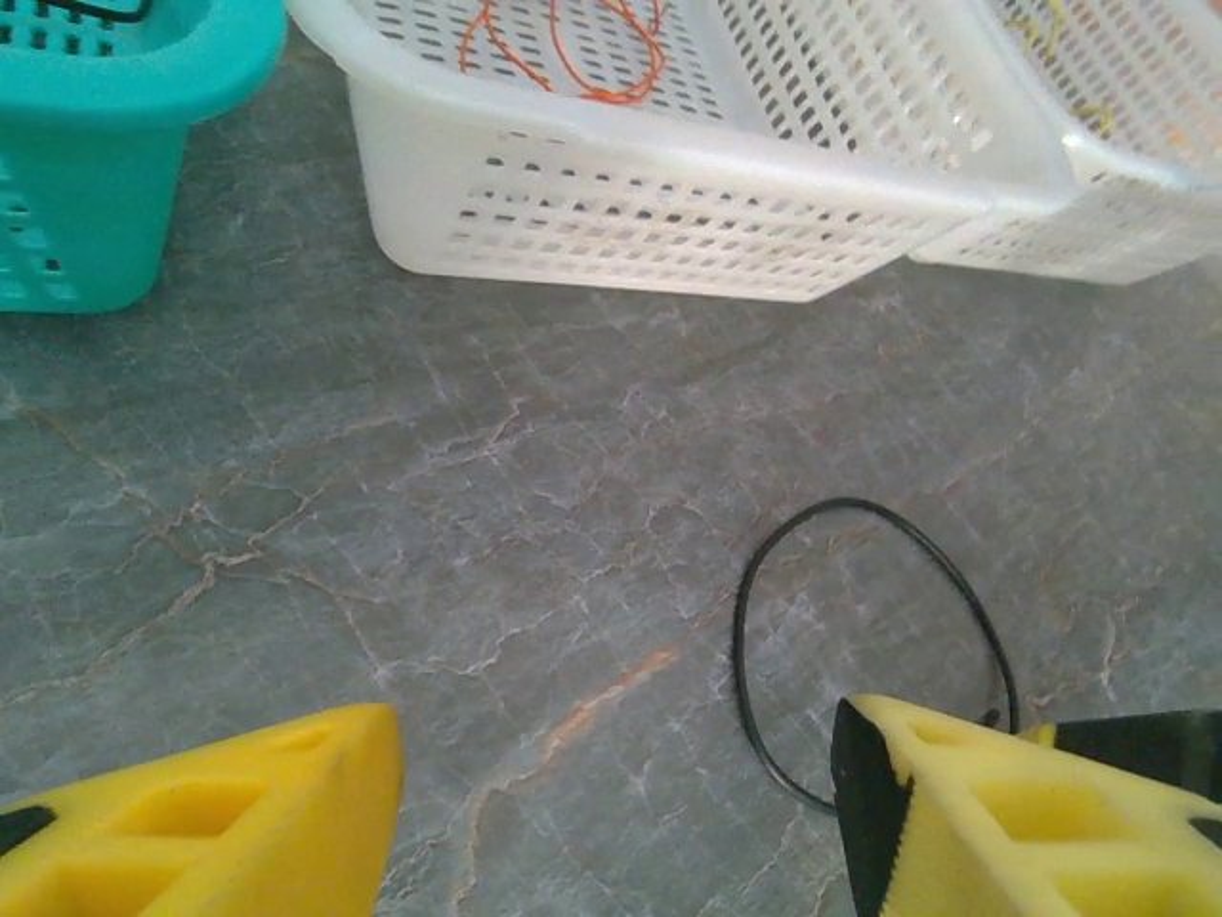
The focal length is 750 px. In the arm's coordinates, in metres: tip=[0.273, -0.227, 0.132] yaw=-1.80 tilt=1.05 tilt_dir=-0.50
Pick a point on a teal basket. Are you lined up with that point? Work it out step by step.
Teal basket: at (107, 81)
Where the gripper would land if it went straight down: (417, 823)
Error right in the image ≈ -0.084 m
Error up in the image ≈ 0.095 m
Image right, in the arm's axes = (cos(yaw), sin(yaw)) = (cos(-1.80), sin(-1.80)) = (-0.227, -0.974)
Image up, in the arm's axes = (-sin(yaw), cos(yaw)) = (0.974, -0.227)
Move = error right × image right + error up × image up = -0.084 × (-0.227, -0.974) + 0.095 × (0.974, -0.227) = (0.112, 0.060) m
Target = tip + move = (0.273, -0.227) + (0.112, 0.060) = (0.385, -0.167) m
Distance to move = √(0.112² + 0.060²) = 0.127 m
Lined up (within 0.02 m)? 0.127 ≥ 0.02, so no
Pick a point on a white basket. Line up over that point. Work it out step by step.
White basket: at (701, 195)
Where the gripper would land if it went straight down: (417, 823)
Error right in the image ≈ 0.048 m
Error up in the image ≈ 0.163 m
Image right, in the arm's axes = (cos(yaw), sin(yaw)) = (cos(-1.80), sin(-1.80)) = (-0.227, -0.974)
Image up, in the arm's axes = (-sin(yaw), cos(yaw)) = (0.974, -0.227)
Move = error right × image right + error up × image up = 0.048 × (-0.227, -0.974) + 0.163 × (0.974, -0.227) = (0.148, -0.084) m
Target = tip + move = (0.273, -0.227) + (0.148, -0.084) = (0.421, -0.311) m
Distance to move = √(0.148² + (-0.084)²) = 0.170 m
Lined up before the move (within 0.02 m)? 0.170 ≥ 0.02, so no
